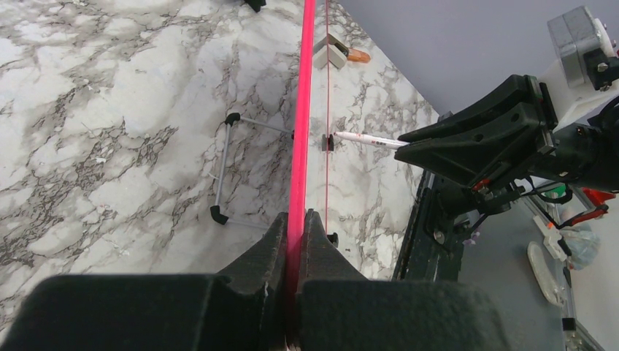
From the camera, how far is the point at (168, 194)? [cm] Just the number.

34.5

What's the distance from my viewpoint to the point at (195, 312)? [cm] Just the number.

3.1

What's the as-the-crow-flies distance from the point at (193, 42) to the point at (477, 165)? [cm] Just the number.

39.8

Tell me whether the point at (194, 49) is closer to the camera than the point at (477, 165). (Y/N)

N

Find the distance between the point at (195, 312) and the point at (85, 159). [cm] Just the number.

35.3

Checking: how far is the point at (168, 194) from the point at (194, 49)? [cm] Just the number.

22.0

